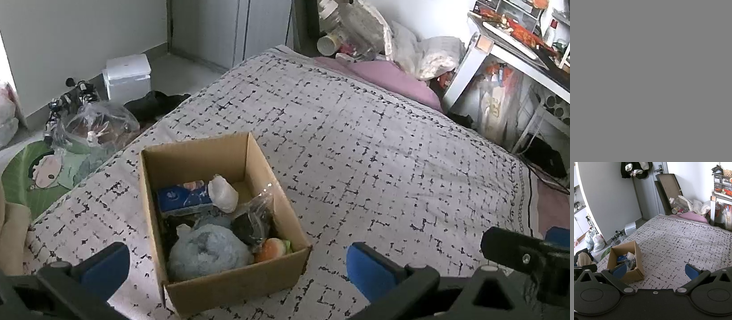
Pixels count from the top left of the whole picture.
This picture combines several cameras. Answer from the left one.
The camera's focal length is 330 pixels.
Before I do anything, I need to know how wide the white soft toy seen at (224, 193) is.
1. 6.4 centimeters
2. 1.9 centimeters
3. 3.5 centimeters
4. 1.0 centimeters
3
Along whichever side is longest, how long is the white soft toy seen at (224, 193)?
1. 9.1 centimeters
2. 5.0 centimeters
2
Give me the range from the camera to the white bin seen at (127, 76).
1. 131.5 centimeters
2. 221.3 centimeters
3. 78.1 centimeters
1
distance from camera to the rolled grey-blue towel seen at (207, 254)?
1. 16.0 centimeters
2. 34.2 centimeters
2
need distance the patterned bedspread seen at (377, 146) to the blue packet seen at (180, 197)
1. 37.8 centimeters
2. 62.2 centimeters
1
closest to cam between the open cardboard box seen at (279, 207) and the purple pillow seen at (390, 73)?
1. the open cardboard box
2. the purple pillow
1
